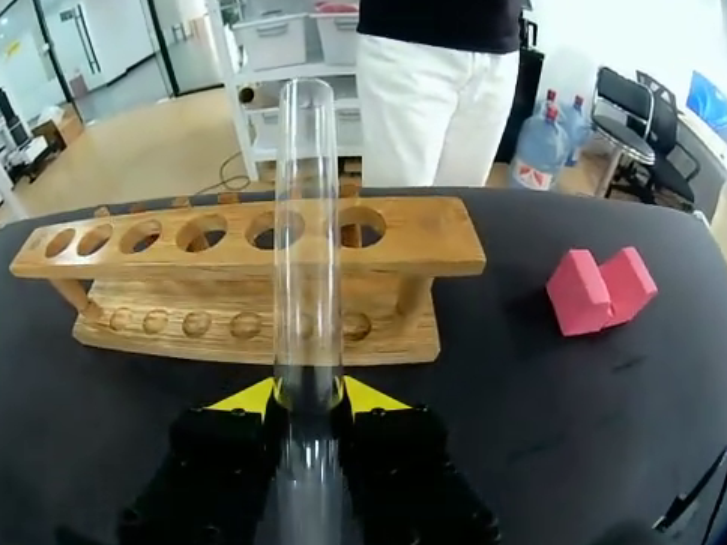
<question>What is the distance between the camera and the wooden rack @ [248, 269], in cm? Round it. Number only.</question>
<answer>10</answer>
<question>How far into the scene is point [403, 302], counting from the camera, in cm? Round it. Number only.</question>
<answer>15</answer>
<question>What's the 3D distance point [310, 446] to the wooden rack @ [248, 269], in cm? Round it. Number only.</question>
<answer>6</answer>
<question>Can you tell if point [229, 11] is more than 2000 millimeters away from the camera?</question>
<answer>no</answer>
